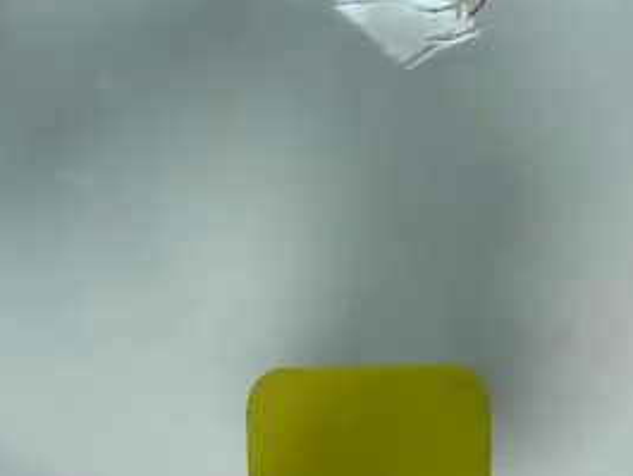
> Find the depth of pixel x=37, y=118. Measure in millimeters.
235
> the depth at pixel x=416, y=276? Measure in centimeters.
20.0
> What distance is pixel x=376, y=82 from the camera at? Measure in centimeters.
23.3
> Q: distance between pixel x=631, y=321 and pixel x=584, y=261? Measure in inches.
1.4
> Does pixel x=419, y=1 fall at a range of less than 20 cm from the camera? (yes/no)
no
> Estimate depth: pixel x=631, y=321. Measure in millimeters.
193
